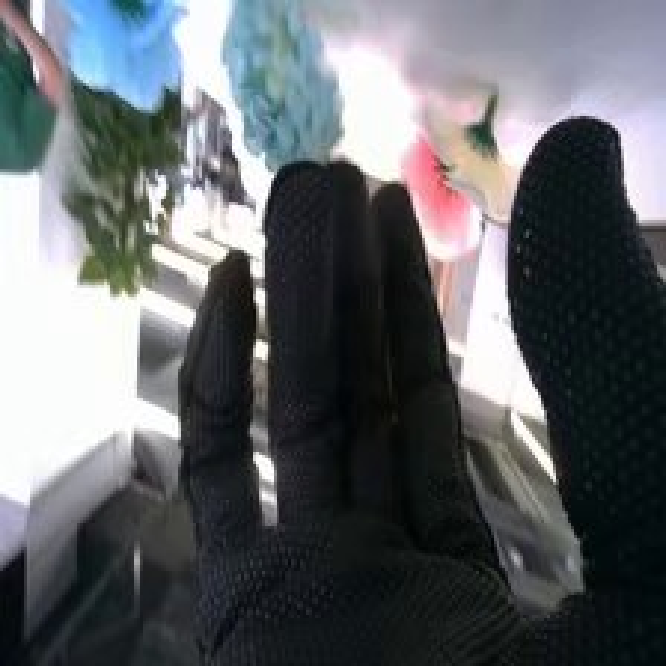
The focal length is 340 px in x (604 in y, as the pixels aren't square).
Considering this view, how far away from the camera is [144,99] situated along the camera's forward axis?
0.138 metres

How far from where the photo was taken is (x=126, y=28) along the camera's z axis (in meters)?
0.129

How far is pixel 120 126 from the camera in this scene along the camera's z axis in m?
2.507

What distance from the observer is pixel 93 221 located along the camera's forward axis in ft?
8.487

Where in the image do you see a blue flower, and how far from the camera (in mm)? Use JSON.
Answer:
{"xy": [126, 52], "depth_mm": 130}

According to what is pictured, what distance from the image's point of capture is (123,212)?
2.618 meters

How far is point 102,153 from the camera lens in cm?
250.4

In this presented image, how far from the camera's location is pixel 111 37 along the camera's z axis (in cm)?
12.8

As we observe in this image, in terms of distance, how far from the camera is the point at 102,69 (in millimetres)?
128

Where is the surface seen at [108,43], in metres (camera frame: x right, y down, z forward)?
(-0.087, -0.062, 0.127)
